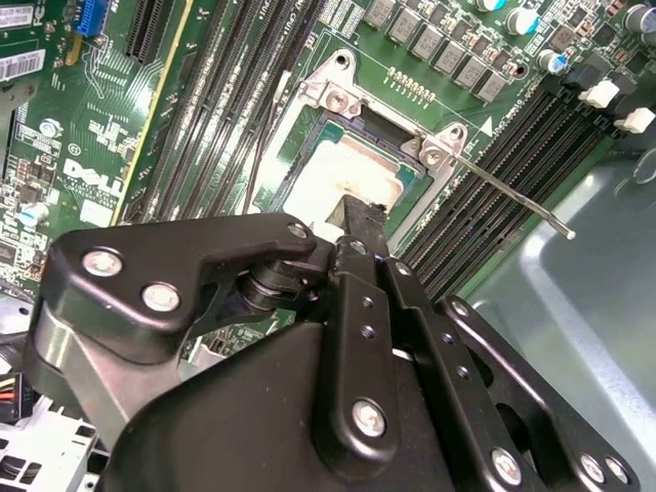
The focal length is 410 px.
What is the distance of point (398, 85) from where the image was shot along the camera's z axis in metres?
0.160

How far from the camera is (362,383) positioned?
69mm

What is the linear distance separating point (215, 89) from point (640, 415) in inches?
7.27

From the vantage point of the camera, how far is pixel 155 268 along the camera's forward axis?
7.5cm

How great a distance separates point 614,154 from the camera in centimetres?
17.3

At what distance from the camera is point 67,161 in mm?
176

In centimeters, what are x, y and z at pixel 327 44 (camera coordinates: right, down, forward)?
(0.0, -7.5, 15.2)

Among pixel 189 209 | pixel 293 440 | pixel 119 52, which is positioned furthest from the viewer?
pixel 189 209

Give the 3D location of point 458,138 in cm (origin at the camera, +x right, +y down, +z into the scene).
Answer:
(5.6, -4.4, 17.1)

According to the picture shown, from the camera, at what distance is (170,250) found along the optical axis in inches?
3.19

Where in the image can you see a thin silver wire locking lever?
(513, 196)

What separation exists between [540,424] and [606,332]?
3.03 inches

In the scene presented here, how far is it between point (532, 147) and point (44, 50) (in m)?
0.181

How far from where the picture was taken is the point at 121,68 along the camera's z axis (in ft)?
0.513

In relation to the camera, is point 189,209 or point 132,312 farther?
point 189,209

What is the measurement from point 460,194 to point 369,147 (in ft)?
0.155

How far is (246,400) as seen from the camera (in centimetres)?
6.4

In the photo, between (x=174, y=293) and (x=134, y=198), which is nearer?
(x=174, y=293)
